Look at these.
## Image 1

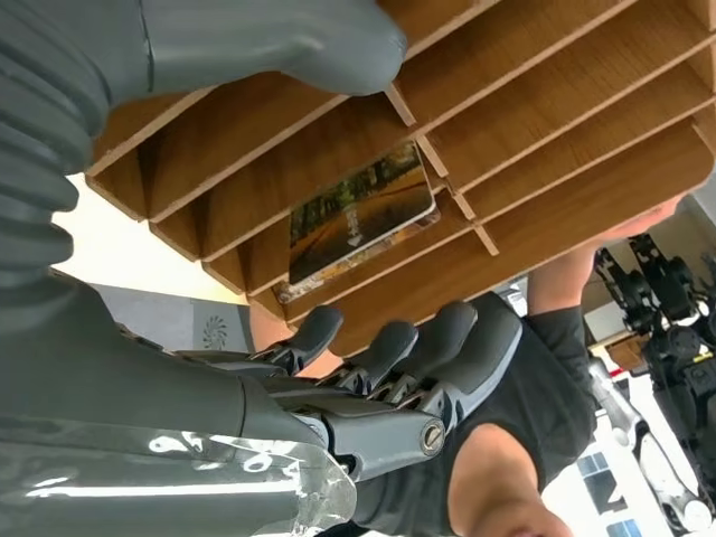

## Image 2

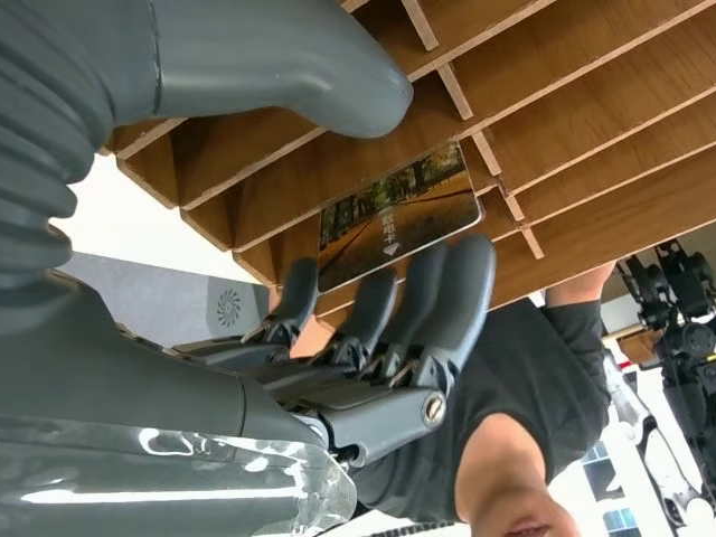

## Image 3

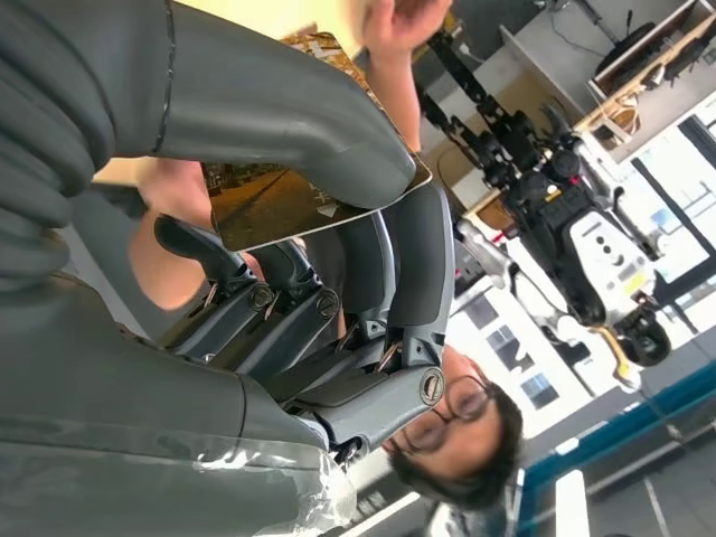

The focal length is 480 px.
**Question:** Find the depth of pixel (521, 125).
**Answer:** 194.6 centimeters.

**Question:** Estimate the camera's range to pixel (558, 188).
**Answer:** 183.3 centimeters.

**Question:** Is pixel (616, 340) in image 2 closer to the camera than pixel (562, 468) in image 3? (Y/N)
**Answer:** Y.

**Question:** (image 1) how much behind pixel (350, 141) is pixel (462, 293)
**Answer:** 4.2 centimeters.

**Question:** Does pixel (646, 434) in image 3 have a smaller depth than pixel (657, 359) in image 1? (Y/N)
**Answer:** N.

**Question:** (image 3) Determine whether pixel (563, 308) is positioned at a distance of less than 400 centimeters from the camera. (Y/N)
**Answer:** Y.

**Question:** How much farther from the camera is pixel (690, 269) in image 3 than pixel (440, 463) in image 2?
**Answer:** 287.9 centimeters.

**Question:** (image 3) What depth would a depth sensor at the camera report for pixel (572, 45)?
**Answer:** 254.4 centimeters.

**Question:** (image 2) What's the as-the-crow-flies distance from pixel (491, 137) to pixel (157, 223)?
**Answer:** 26.3 centimeters.

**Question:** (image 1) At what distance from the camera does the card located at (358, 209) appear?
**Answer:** 15.7 centimeters.

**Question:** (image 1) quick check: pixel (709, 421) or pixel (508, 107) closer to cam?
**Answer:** Pixel (508, 107).

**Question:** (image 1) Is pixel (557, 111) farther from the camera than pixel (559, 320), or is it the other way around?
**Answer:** Pixel (559, 320).

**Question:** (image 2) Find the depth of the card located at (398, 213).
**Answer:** 14.5 centimeters.

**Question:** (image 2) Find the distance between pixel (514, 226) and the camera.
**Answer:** 18.1 centimeters.

